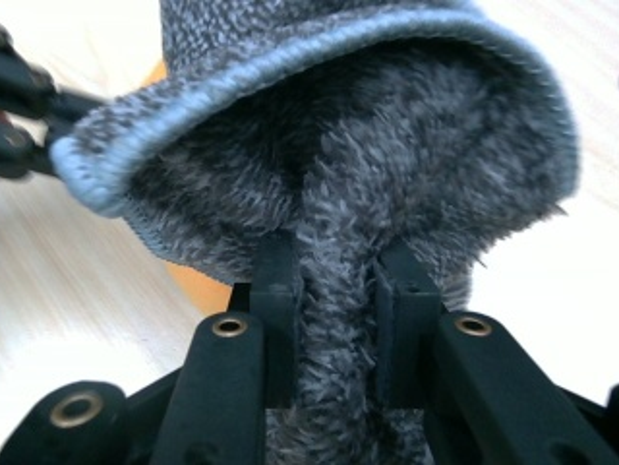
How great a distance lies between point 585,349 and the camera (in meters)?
0.222

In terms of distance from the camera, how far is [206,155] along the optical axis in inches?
3.48

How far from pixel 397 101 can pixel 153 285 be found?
18.1 cm

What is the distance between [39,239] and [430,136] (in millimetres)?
231

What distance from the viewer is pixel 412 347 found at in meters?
0.078

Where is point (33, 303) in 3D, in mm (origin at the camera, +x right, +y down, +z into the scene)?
(-148, 38, 218)

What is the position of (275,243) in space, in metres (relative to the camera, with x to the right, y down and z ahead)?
(-0.008, 0.002, 0.094)

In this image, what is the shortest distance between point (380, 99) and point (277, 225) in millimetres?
37

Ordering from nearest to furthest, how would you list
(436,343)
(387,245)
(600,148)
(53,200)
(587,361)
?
(436,343) → (387,245) → (587,361) → (53,200) → (600,148)

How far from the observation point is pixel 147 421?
0.062 metres

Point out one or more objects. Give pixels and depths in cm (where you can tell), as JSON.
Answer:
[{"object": "cap", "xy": [337, 291], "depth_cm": 8.6}, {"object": "orange ball", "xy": [198, 285]}]

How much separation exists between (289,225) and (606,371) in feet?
0.679

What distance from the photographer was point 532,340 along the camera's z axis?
222 millimetres

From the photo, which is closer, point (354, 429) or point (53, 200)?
point (354, 429)

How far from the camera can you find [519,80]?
0.087 metres

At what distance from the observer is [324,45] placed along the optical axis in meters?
0.073

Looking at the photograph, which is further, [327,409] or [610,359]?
[610,359]

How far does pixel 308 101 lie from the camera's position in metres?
0.093
